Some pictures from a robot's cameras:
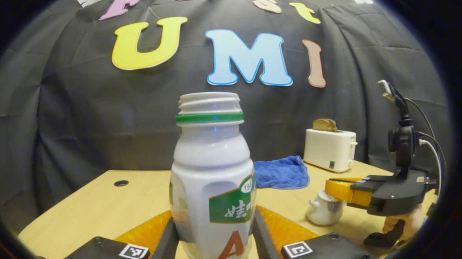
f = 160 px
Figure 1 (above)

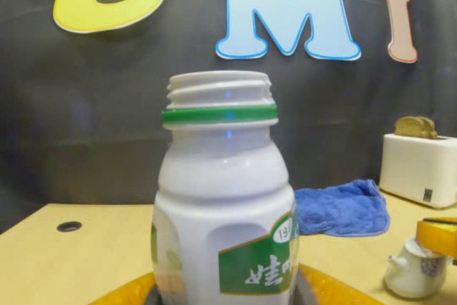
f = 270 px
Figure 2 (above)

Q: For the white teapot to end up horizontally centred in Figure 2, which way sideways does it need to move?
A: Left.
